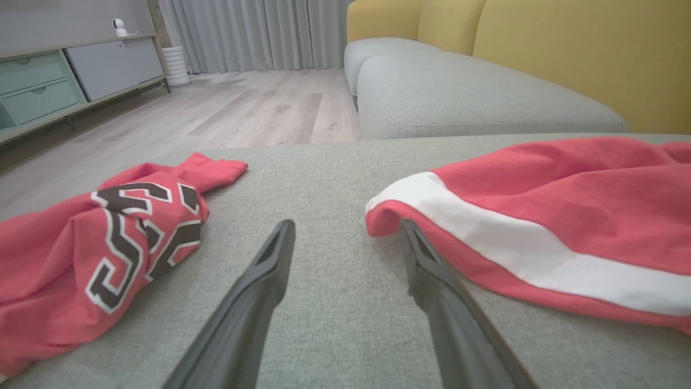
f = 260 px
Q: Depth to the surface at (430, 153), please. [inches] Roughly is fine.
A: 12
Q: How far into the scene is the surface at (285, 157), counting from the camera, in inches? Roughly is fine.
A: 13
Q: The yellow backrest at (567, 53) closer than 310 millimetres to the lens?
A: no
